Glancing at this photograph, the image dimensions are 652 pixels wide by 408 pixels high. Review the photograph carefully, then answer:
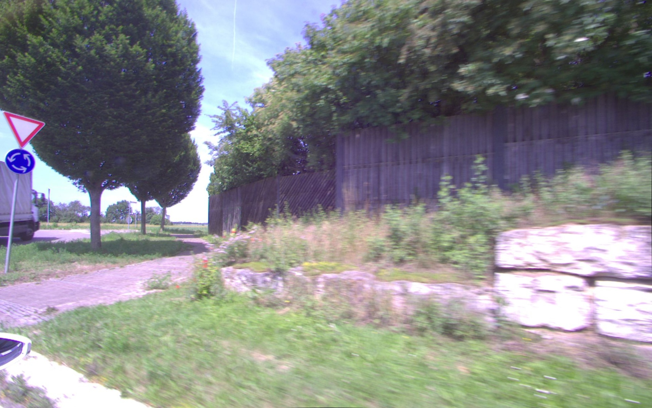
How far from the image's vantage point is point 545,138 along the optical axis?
5177 millimetres

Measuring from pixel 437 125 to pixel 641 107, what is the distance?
106 inches

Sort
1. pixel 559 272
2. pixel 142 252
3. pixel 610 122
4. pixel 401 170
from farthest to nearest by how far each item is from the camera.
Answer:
pixel 142 252 → pixel 401 170 → pixel 610 122 → pixel 559 272

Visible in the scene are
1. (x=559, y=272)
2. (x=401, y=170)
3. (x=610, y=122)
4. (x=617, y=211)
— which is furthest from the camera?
(x=401, y=170)

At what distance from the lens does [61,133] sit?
914cm

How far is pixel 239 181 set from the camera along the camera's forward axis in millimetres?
18215

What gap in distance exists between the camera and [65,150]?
970cm

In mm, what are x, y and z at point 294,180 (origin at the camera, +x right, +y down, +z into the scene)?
(-1235, -1112, 13001)

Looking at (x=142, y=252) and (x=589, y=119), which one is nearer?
(x=589, y=119)

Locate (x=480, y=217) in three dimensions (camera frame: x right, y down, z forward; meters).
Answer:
(2.01, 0.09, 4.36)

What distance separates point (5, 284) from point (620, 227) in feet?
34.4

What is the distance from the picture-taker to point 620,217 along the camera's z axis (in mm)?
3498

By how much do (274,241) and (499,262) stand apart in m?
3.47

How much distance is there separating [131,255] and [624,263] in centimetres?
1200

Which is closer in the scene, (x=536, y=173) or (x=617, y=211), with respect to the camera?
(x=617, y=211)

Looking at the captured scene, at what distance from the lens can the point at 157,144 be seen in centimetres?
1124

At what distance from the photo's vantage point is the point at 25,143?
8.13 metres

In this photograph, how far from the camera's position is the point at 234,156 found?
15736mm

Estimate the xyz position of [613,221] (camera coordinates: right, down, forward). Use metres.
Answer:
(2.74, 0.10, 3.19)

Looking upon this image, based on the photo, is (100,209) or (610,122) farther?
(100,209)

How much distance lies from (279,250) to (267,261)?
0.60 meters

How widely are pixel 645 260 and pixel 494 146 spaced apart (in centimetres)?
291

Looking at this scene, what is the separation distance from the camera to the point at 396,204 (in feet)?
20.6
